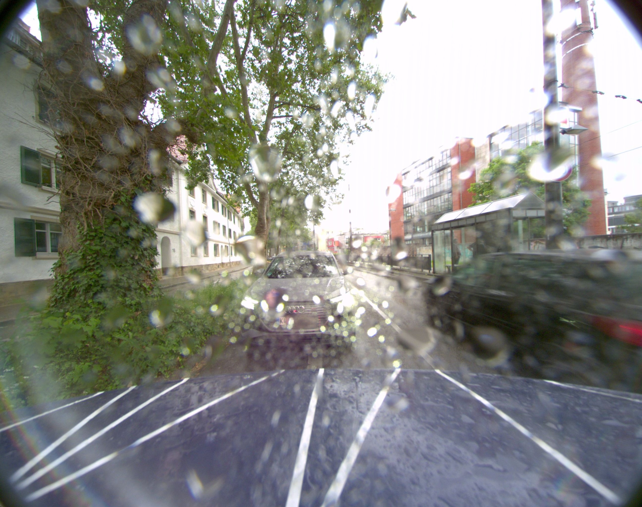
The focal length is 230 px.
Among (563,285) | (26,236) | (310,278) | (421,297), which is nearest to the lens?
(563,285)

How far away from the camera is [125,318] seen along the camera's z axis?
2.95 metres

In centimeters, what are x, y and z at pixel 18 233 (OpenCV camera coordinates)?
(-1194, -90, 886)

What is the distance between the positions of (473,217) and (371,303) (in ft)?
20.0

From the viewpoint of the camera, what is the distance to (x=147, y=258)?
357cm

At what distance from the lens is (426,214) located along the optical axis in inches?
1568

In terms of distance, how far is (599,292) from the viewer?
2.27 meters

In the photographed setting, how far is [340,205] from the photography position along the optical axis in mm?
18254

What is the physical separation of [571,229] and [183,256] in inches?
1464

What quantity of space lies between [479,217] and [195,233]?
76.8 ft

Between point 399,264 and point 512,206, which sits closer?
point 512,206

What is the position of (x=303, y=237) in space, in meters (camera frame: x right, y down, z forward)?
(-6.68, -6.35, 78.48)

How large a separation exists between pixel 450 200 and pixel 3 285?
139ft

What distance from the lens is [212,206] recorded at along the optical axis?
28198 millimetres

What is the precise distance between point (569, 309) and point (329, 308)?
2.70 meters

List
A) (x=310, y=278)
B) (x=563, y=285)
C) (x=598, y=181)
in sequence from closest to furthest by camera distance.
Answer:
(x=563, y=285)
(x=310, y=278)
(x=598, y=181)

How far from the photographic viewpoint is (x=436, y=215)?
37.3 metres

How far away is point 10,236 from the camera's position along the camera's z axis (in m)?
8.64

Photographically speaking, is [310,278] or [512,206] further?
[512,206]

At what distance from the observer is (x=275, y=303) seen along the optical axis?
3.30m

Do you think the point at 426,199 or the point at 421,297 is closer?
the point at 421,297

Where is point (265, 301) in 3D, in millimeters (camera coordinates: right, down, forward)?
(-857, 686, 3384)

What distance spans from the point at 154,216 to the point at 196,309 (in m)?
3.07
